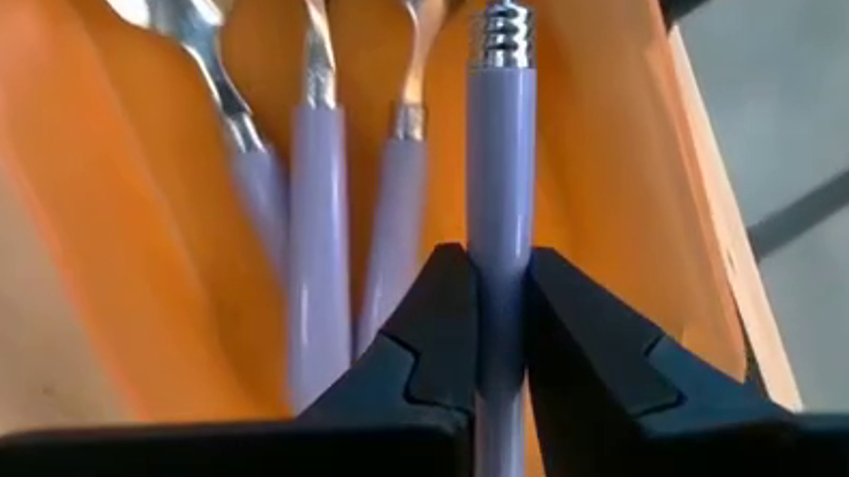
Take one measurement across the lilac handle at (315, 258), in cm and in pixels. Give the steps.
Actual size ≈ 1.5 cm
Edges: (289, 258), (347, 258)
Size in the image = 347 - 289 = 58 px
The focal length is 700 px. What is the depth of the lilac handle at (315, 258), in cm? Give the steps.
Distance = focal length · actual size / size in the image = 700 · 1.5 / 58 = 18.1 cm
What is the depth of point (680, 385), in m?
0.064
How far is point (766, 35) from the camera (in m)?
1.283
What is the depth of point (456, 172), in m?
0.206
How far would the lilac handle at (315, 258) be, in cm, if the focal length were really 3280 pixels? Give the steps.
Distance = focal length · actual size / size in the image = 3280 · 1.5 / 58 = 84.8 cm
